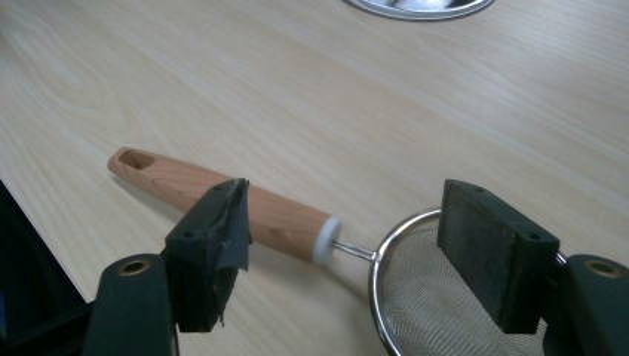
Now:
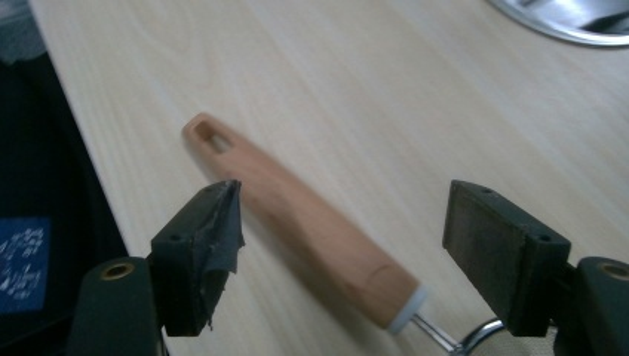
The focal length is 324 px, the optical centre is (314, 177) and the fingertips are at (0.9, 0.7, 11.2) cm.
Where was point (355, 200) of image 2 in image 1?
[273, 182]
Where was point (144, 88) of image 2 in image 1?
[69, 144]
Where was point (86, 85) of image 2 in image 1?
[13, 156]
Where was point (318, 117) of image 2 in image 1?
[229, 127]
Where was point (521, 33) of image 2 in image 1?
[386, 23]
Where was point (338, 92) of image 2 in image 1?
[243, 104]
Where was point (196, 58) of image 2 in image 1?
[113, 109]
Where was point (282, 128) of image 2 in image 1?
[200, 144]
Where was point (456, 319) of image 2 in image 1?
[366, 237]
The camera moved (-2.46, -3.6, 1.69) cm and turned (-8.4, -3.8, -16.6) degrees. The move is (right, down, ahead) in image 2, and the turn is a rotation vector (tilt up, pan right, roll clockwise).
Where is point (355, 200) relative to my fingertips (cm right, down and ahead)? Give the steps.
In image 1: (273, 182)
Lens distortion: small
Corrected for the turn = (273, 182) rotated by (8.4, 3.8, 16.6) degrees = (301, 126)
Shift in y = 126 - 200 = -74 px
Pixels from centre = 126 - 177 = -51 px
Depth = (focal length * move down - pixels from centre * move ahead) / shift = (324 * (-3.6) - (-51) * 1.69) / (-74) = (-1166.4 - (-86.19)) / (-74) = -1080.21 / (-74) = 14.6 cm
Right of the camera = (x - centre x) * depth / focal length = (355 - 314) * 14.6 / 324 = 1.8 cm
Down from the camera = (y - centre y) * depth / focal length = (200 - 177) * 14.6 / 324 = 1.0 cm
Offset = (right, down, depth) - fingertips = (1.8, 1.0, 14.6) - (0.9, 0.7, 11.2) = (0.9, 0.3, 3.4) cm
Would closing now pinch that exact spot? no
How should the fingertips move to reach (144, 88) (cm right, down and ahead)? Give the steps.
In image 1: (69, 144)
Lens distortion: small
Corrected for the turn = (69, 144) rotated by (8.4, 3.8, 16.6) degrees = (118, 32)
Shift in y = 32 - 88 = -56 px
Pixels from centre = 32 - 177 = -145 px
Depth = (focal length * move down - pixels from centre * move ahead) / shift = (324 * (-3.6) - (-145) * 1.69) / (-56) = (-1166.4 - (-245.05)) / (-56) = -921.35 / (-56) = 16.5 cm
Right of the camera = (x - centre x) * depth / focal length = (144 - 314) * 16.5 / 324 = -8.7 cm
Down from the camera = (y - centre y) * depth / focal length = (88 - 177) * 16.5 / 324 = -4.5 cm
Offset = (right, down, depth) - fingertips = (-8.7, -4.5, 16.5) - (0.9, 0.7, 11.2) = (-9.6, -5.2, 5.3) cm
Would closing now pinch that exact spot? no
